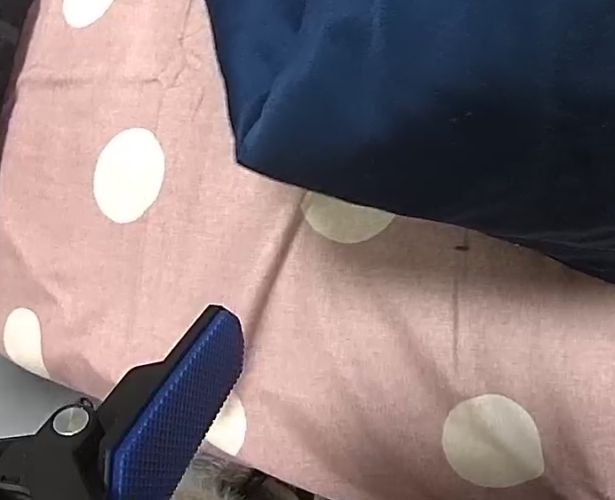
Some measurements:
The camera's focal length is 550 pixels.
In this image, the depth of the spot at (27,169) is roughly forty-seven centimetres.
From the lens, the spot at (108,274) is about forty-three centimetres away.
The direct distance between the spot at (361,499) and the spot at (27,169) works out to forty centimetres.
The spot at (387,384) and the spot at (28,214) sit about thirty-five centimetres from each other.
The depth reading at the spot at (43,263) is forty-five centimetres.
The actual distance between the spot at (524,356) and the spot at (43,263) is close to forty centimetres.
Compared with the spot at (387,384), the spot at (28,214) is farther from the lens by twelve centimetres.
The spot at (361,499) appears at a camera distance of thirty-six centimetres.
